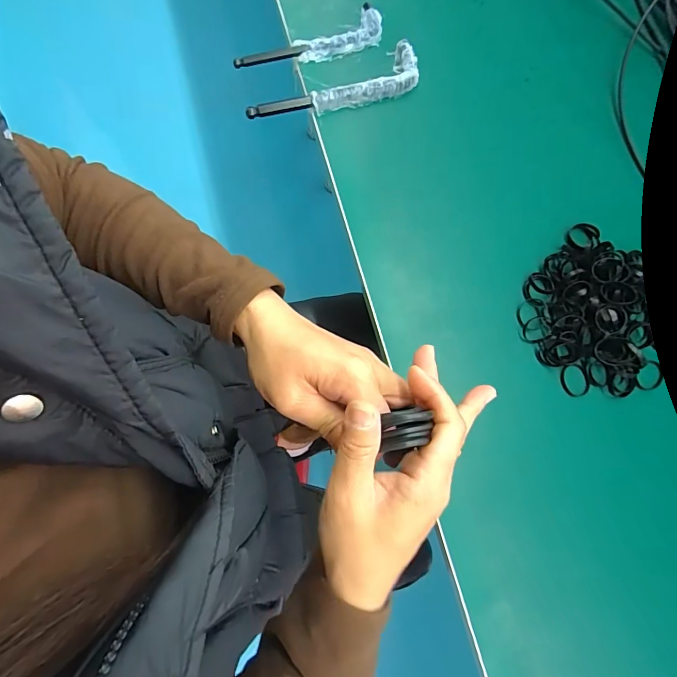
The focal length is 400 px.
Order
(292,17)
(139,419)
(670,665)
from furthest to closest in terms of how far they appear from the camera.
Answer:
(292,17) → (670,665) → (139,419)

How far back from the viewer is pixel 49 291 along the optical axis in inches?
4.18

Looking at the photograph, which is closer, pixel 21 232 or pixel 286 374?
pixel 21 232

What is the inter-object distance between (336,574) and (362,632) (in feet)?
0.12

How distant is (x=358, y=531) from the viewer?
0.685 ft

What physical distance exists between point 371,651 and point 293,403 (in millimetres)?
143

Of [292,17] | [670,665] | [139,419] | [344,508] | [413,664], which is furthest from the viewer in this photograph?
[413,664]

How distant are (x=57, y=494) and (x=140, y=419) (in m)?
0.06

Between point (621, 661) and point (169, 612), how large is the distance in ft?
1.24

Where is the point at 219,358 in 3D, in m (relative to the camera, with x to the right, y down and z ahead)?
(-0.120, 0.021, 0.407)

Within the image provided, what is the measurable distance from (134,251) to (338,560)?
9.12 inches

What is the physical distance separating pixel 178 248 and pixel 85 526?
0.17m

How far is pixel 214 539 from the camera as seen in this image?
0.18 meters

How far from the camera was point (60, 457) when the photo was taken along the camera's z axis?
14.5 centimetres

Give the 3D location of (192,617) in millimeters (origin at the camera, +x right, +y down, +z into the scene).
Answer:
(-58, 111, 160)

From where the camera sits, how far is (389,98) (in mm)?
411

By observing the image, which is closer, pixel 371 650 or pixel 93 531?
pixel 93 531

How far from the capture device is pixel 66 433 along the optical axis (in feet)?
0.46

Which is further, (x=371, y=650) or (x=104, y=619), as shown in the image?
(x=371, y=650)

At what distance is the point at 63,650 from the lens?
14.6 cm

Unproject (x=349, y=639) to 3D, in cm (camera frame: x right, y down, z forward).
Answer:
(0.6, 16.2, 21.7)

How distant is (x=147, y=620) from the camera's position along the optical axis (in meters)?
0.15

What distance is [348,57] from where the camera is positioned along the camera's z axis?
418 millimetres
